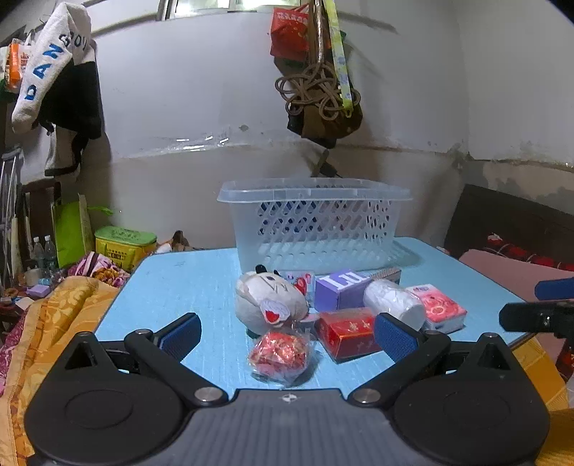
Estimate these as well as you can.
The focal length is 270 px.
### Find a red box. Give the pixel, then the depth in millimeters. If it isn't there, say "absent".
<348, 332>, 221 mm

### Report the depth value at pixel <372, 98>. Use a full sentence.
The z-distance from the camera to pixel <372, 98> is 1042 mm.

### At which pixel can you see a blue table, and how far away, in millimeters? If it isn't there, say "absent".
<194, 287>, 358 mm

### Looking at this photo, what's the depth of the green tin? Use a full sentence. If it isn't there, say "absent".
From the lens, the green tin is about 939 mm away.

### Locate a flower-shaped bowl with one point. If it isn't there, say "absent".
absent

